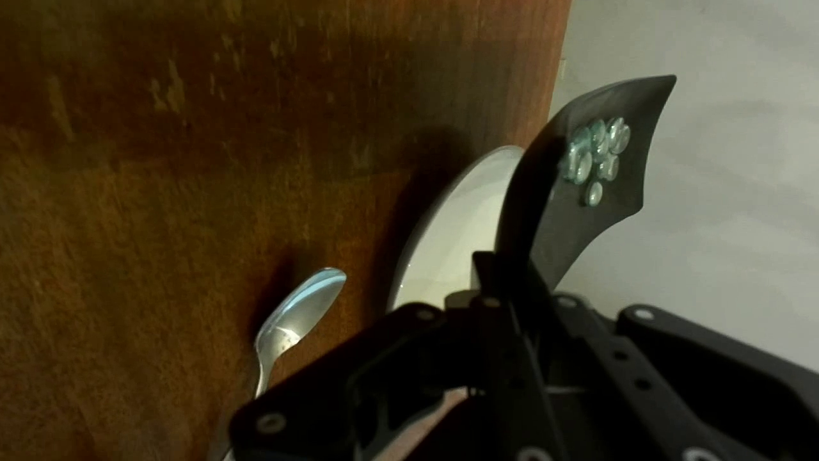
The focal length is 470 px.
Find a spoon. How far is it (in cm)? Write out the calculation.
Pixel: (306, 308)
Opposite edges: (257, 365), (333, 268)
Span in pixels = sqrt((333 - 257)^2 + (365 - 268)^2) = 123 px
Actual span ≈ 6.5 cm
Depth = focal length * actual span / span in pixels = 470 * 6.5 / 123 = 24.8 cm
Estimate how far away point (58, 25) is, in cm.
13.3
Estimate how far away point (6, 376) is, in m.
0.157
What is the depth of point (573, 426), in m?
0.086
